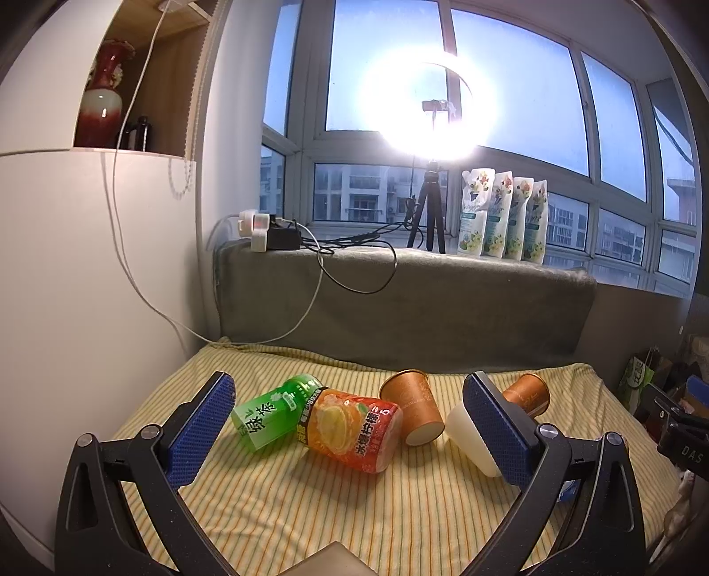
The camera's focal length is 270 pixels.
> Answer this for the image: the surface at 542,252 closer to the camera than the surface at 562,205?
yes
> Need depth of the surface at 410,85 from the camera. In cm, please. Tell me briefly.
99.1 centimetres.
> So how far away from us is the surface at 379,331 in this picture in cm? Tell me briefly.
50.2 centimetres or so.
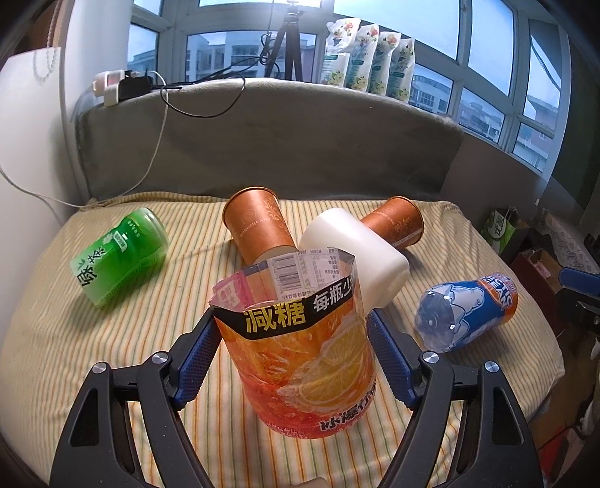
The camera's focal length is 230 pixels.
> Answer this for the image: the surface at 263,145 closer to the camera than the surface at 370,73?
yes
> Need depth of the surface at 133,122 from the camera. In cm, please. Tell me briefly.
28.7 centimetres.
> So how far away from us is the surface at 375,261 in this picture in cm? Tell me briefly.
18.2 centimetres or so.
